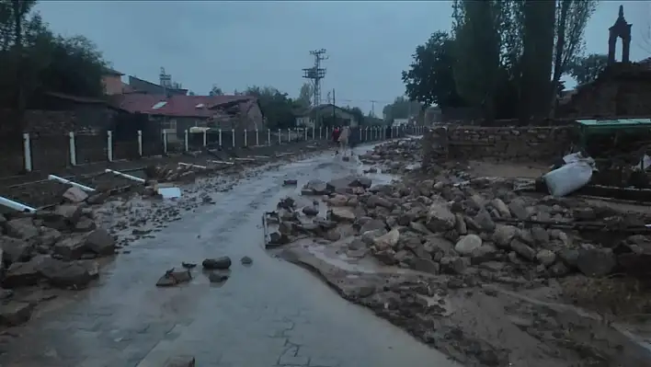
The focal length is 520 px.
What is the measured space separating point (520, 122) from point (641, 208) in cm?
1298

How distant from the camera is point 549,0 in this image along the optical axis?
20.7 metres

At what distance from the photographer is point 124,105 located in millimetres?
40000

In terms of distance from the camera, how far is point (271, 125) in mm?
50562

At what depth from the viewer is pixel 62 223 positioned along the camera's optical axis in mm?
8336

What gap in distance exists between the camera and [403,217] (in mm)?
7637

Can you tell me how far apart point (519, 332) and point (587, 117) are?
53.5 feet

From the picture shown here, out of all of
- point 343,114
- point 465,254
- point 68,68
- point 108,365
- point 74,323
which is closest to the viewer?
point 108,365

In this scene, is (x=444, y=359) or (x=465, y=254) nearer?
(x=444, y=359)

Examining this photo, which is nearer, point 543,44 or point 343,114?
point 543,44

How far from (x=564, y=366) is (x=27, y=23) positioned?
23.4 meters

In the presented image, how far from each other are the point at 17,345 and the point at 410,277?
388 centimetres

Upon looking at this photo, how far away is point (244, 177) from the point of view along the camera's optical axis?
59.0 ft

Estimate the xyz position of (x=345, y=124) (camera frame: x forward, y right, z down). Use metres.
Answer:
(63.06, 2.40, -7.15)

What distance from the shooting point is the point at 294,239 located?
26.2ft

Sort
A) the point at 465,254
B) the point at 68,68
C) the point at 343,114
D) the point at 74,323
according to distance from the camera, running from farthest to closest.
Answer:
the point at 343,114 → the point at 68,68 → the point at 465,254 → the point at 74,323

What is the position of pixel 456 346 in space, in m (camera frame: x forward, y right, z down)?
(4.25, 1.07, 1.33)

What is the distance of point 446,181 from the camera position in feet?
41.2

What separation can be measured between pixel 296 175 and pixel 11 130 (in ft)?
33.1

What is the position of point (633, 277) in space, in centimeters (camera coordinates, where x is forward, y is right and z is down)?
(521, 309, 94)

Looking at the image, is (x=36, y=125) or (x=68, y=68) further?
(x=68, y=68)

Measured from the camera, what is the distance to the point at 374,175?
17766 millimetres

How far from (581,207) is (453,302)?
388cm
